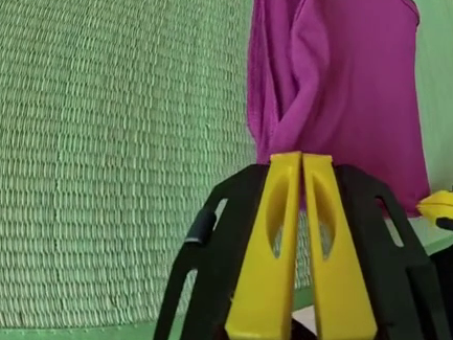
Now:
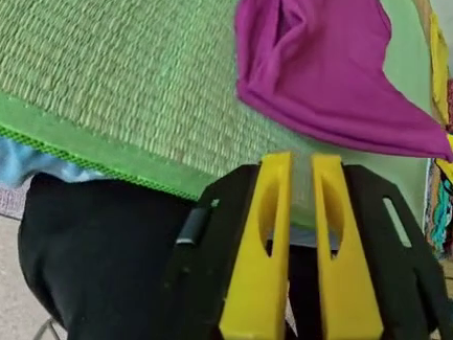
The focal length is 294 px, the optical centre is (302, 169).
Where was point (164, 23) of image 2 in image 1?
[183, 179]
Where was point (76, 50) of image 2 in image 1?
[118, 258]
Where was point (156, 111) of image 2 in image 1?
hidden
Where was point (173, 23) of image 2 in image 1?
[191, 173]
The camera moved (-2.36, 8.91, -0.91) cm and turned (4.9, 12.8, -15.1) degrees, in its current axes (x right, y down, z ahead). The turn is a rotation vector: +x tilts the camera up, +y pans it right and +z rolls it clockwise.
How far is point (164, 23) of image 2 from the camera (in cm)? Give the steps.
In image 1: (183, 179)
Lens distortion: too large to triangulate
Estimated depth ≈ 16.3 cm
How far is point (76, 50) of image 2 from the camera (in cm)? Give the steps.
In image 1: (118, 258)
Lens distortion: too large to triangulate
Estimated depth ≈ 11.8 cm
